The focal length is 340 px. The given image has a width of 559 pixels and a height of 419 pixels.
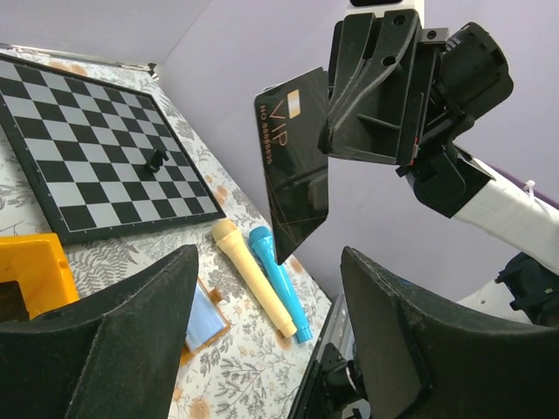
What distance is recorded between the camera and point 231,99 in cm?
82.7

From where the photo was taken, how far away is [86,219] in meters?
0.42

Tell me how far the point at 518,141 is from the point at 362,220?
0.33 meters

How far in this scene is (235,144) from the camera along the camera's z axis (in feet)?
2.77

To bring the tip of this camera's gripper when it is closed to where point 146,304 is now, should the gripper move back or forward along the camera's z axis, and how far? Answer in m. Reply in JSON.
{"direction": "back", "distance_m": 0.061}

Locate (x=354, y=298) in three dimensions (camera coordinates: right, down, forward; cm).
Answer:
(3.0, 3.2, 12.6)

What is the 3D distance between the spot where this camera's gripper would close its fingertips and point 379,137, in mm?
129

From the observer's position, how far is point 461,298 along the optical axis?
751 mm

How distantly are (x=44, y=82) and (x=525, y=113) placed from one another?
81.5 centimetres

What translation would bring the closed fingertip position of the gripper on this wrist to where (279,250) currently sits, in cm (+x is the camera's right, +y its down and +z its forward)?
(0.5, 0.1, 2.1)

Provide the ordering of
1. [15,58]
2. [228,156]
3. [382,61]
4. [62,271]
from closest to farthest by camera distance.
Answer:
[382,61], [62,271], [15,58], [228,156]

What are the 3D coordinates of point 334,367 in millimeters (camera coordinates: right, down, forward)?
(108, 273, 597)

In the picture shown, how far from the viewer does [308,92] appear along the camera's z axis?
153mm

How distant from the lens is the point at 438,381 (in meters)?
0.06

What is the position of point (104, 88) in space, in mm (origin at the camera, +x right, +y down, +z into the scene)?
(-305, -224, 612)

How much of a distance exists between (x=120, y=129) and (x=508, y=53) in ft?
2.30

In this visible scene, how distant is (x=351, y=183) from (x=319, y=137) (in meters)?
0.63

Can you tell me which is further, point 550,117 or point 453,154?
point 550,117

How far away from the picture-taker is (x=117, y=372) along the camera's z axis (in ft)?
0.24

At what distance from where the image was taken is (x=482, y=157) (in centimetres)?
65.9

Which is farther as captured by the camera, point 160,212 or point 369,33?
point 160,212

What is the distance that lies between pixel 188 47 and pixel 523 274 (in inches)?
32.77

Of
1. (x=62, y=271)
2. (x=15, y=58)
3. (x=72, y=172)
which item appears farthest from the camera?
(x=15, y=58)

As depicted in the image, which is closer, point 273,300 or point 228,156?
point 273,300

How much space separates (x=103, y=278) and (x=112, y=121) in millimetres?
288

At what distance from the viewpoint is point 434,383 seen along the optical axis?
0.07 meters

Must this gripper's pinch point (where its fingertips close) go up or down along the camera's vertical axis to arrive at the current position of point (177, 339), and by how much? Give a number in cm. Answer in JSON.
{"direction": "down", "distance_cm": 2.6}
